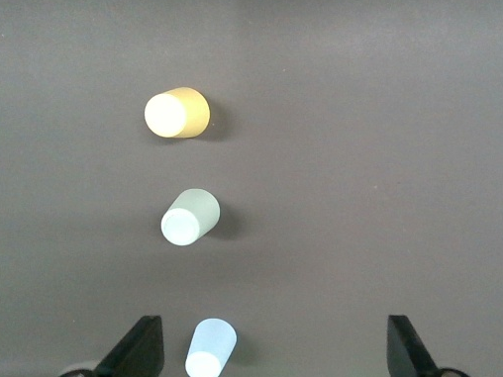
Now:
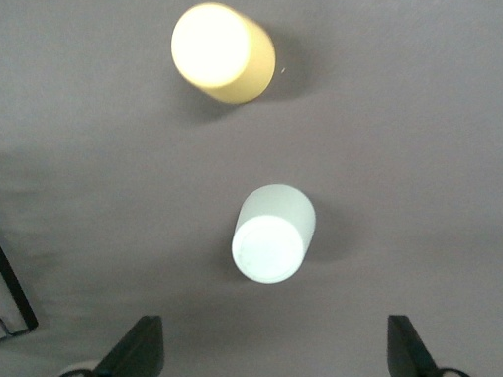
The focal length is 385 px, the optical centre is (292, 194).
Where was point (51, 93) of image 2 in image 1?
[73, 109]
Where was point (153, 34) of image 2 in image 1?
[141, 87]
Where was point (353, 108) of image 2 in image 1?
[252, 154]
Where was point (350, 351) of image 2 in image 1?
[230, 297]
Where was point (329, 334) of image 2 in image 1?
[219, 284]
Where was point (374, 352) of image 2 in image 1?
[245, 301]
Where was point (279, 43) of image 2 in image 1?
[214, 108]
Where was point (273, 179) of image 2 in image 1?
[199, 185]
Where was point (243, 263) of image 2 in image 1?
[165, 232]
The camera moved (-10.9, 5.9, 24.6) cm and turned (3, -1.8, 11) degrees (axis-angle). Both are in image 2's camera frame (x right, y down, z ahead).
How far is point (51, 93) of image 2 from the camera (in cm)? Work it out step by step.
Match in image 1: (73, 109)
Lens distortion: small
Without the rotation = (73, 109) rotated by (-3, 1.8, -11) degrees = (80, 172)
Disparity in y = 172 − 93 = 79 px
Pixels from centre = 172 − 194 = -22 px
Depth = (focal length × move down − pixels from centre × move ahead) / disparity = (385 × 5.9 − (-22) × 24.6) / 79 = (2271.5 − (-541.2)) / 79 = 2812.7 / 79 = 35.6 cm
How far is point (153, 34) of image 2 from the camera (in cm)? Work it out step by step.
Match in image 1: (141, 87)
Lens distortion: small
Without the rotation = (141, 87) rotated by (-3, 1.8, -11) degrees = (141, 138)
Disparity in y = 138 − 34 = 104 px
Pixels from centre = 138 − 194 = -56 px
Depth = (focal length × move down − pixels from centre × move ahead) / disparity = (385 × 5.9 − (-56) × 24.6) / 104 = (2271.5 − (-1377.6)) / 104 = 3649.1 / 104 = 35.1 cm
